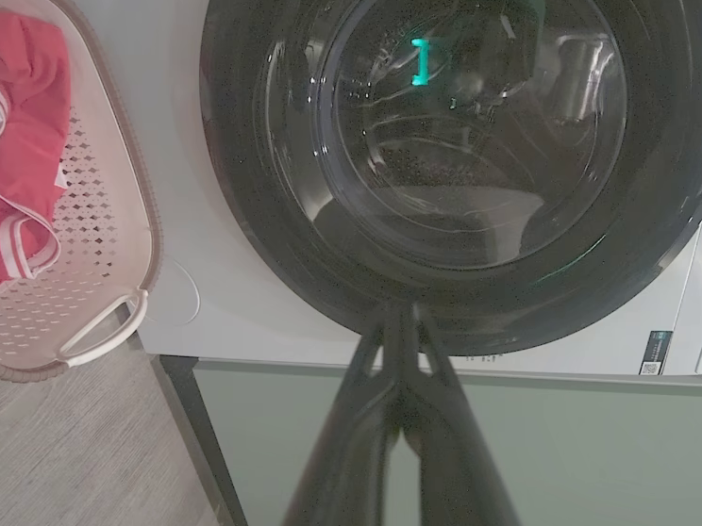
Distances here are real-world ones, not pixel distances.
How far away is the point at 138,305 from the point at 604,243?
18.93 inches

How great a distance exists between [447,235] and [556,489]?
1.511ft

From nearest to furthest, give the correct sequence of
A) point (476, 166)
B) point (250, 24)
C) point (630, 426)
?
point (250, 24), point (476, 166), point (630, 426)

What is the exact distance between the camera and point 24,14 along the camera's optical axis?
434 millimetres

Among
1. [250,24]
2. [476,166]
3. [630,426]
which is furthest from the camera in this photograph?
[630,426]

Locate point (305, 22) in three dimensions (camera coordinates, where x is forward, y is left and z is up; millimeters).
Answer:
(444, 41, 221)

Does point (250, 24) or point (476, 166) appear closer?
point (250, 24)

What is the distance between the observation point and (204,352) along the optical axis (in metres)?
0.681

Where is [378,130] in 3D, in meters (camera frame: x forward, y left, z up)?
(0.513, -0.031, 0.144)

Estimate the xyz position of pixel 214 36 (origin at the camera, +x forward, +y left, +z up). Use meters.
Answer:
(0.447, 0.121, 0.205)

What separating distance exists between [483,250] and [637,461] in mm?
415

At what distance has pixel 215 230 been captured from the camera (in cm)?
58.0

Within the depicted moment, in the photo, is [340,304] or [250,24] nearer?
[250,24]

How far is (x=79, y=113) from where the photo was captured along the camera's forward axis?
1.645ft

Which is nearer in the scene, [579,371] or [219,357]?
[579,371]

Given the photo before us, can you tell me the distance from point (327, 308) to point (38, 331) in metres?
0.272

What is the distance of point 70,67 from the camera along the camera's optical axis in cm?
47.5

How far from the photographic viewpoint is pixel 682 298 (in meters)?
0.476

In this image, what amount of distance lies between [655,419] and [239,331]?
0.579m

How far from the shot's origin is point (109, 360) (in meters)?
0.692

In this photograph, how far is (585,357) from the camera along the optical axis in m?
0.534

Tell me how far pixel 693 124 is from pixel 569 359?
298 mm

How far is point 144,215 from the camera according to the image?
1.771 feet
